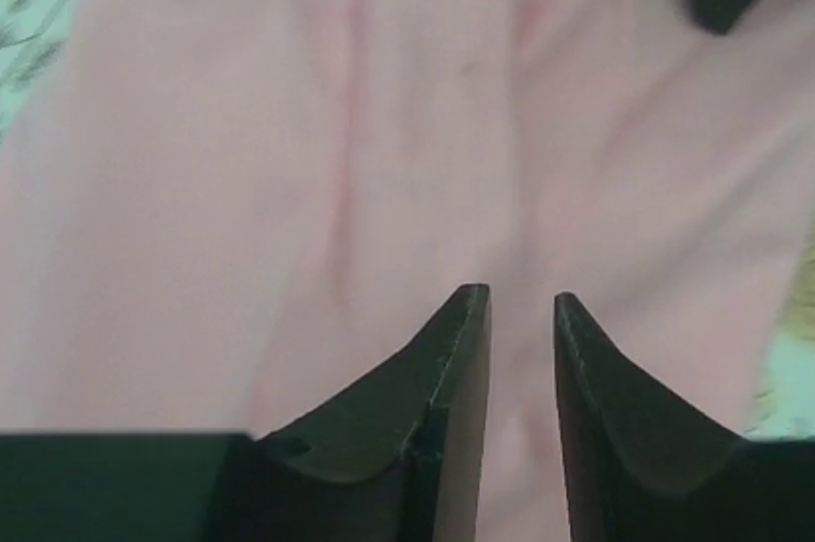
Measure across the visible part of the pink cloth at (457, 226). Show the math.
Real size ≈ 22.5 cm
Endpoints: (66, 50), (756, 362)
Size in pixels = sqrt((756 - 66)^2 + (362 - 50)^2) = 757 px
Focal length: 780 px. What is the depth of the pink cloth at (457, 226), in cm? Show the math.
Distance from the camera = focal length * real size / size in pixels = 780 * 22.5 / 757 = 23.2 cm
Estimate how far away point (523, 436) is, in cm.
21.3
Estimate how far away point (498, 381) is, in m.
0.216
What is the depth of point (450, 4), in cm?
24.3
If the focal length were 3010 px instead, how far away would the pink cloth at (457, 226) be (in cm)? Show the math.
Distance from the camera = focal length * real size / size in pixels = 3010 * 22.5 / 757 = 89.5 cm
